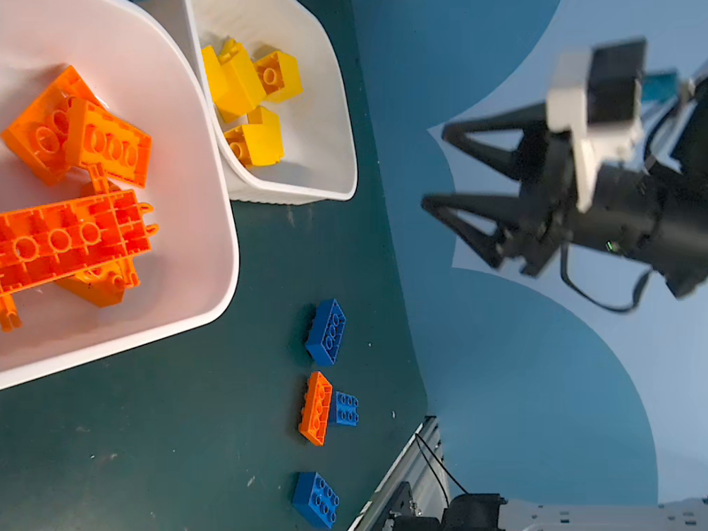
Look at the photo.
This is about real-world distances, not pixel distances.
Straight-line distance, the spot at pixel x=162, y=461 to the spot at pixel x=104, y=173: 0.171 m.
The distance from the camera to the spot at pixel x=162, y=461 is 0.289 m.
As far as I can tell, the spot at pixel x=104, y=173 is 0.263 m from the camera.
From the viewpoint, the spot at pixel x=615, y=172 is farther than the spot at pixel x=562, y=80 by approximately 0.063 m.
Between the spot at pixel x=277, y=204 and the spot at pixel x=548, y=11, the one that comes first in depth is the spot at pixel x=277, y=204.
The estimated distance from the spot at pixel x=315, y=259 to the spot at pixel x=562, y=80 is 0.306 m.
